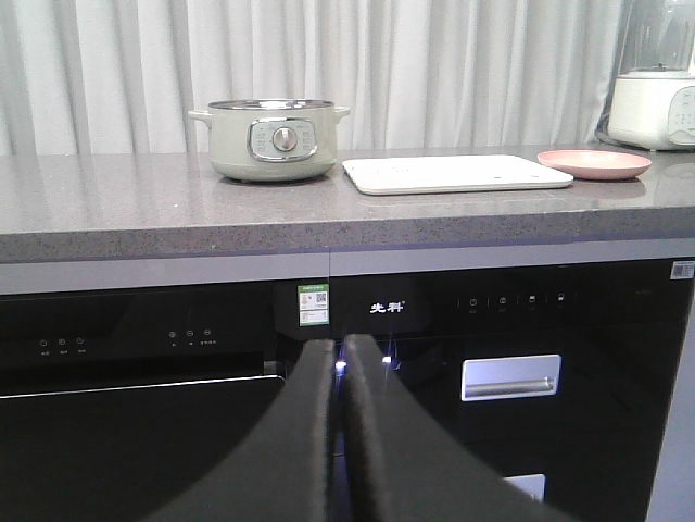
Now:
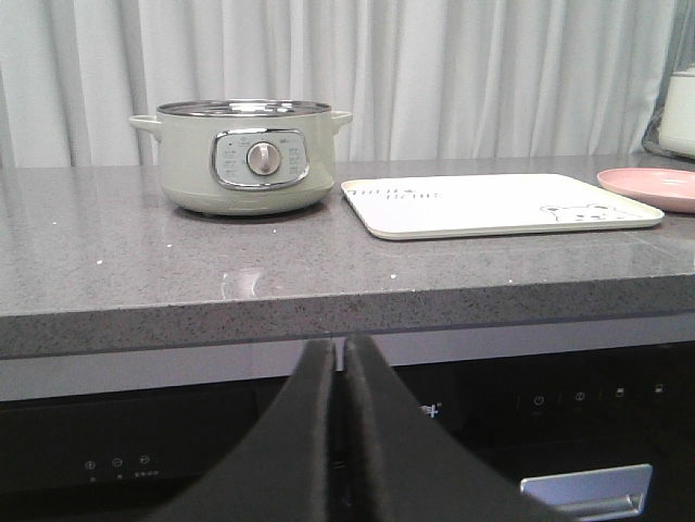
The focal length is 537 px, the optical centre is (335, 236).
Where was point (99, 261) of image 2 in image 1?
[175, 205]
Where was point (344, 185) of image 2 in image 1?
[345, 163]
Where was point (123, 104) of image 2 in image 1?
[174, 104]
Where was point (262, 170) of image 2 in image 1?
[283, 147]
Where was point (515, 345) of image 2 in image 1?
[454, 261]
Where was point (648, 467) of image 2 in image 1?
[558, 356]
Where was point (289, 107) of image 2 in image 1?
[303, 104]
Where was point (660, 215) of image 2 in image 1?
[570, 179]
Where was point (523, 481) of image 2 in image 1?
[466, 362]
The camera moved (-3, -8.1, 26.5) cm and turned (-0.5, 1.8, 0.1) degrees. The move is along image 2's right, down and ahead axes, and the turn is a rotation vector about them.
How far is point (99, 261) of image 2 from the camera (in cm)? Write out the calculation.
Match in image 1: (175, 205)
Lens distortion: small
Without the rotation = (175, 205) rotated by (0.5, -1.8, -0.1) degrees = (156, 200)
Shift in y = 200 - 261 = -61 px
Pixels from centre = 200 - 236 = -36 px
Depth = (focal length · move down - pixels from centre · move ahead) / shift = (537 · (-8.1) - (-36) · 26.5) / (-61) = (-4349.7 - (-954)) / (-61) = -3395.7 / (-61) = 55.7 cm
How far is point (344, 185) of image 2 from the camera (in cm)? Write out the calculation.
Match in image 1: (345, 163)
Lens distortion: small
Without the rotation = (345, 163) rotated by (0.5, -1.8, -0.1) degrees = (328, 158)
Shift in y = 158 - 185 = -27 px
Pixels from centre = 158 - 236 = -78 px
Depth = (focal length · move down - pixels from centre · move ahead) / shift = (537 · (-8.1) - (-78) · 26.5) / (-27) = (-4349.7 - (-2067)) / (-27) = -2282.7 / (-27) = 84.5 cm
